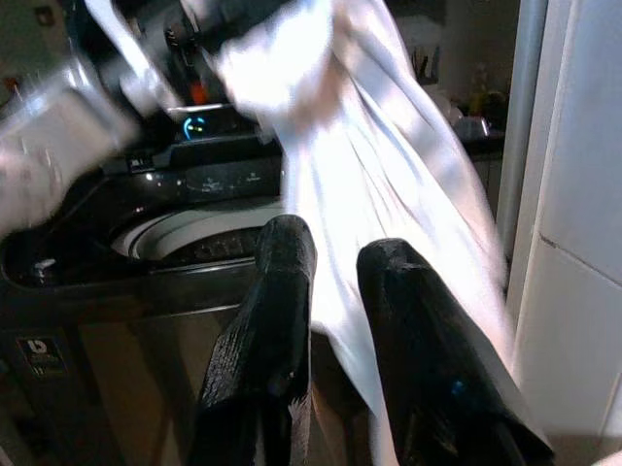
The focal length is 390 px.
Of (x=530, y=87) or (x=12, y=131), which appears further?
(x=530, y=87)

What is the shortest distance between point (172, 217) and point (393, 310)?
0.80 meters

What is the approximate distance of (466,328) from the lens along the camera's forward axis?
65 millimetres

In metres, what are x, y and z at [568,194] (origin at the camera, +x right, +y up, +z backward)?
(0.220, 0.029, -0.336)

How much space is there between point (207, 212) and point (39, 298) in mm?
407

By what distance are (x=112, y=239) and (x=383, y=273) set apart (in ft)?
2.49

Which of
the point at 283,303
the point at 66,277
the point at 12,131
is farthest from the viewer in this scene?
the point at 66,277

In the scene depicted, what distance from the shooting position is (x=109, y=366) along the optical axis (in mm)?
471

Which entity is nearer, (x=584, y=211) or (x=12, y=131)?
(x=12, y=131)

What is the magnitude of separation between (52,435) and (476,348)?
2.063ft

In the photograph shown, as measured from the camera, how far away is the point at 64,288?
0.45 meters

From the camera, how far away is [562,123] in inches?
12.76

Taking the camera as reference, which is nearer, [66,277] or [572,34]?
[572,34]

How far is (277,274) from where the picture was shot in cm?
7.8

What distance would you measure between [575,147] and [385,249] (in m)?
0.31

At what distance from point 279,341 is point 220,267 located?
38.5cm

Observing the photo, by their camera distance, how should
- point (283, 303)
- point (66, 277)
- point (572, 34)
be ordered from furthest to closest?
point (66, 277) → point (572, 34) → point (283, 303)

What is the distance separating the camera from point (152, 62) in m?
0.21

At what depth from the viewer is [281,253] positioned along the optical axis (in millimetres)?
87

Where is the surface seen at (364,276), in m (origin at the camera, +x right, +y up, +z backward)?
(0.013, -0.011, -0.094)

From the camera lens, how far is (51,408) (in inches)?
19.37

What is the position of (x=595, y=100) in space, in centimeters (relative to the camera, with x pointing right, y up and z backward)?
(21.1, 9.5, -29.2)

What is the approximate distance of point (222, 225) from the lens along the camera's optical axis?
0.83 metres
